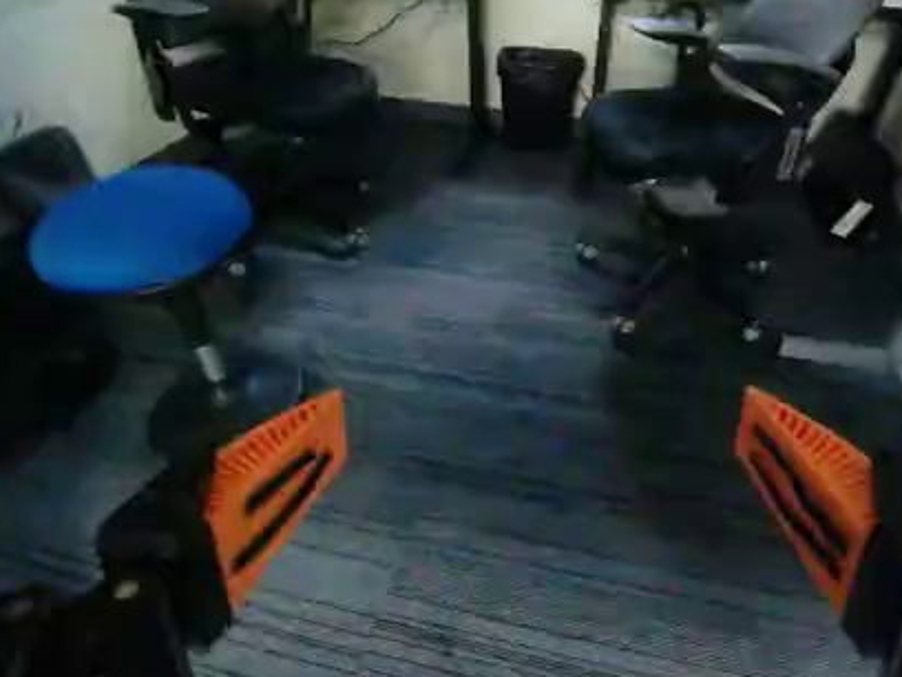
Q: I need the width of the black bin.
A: 0.33 m.
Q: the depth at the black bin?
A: 2.32 m.
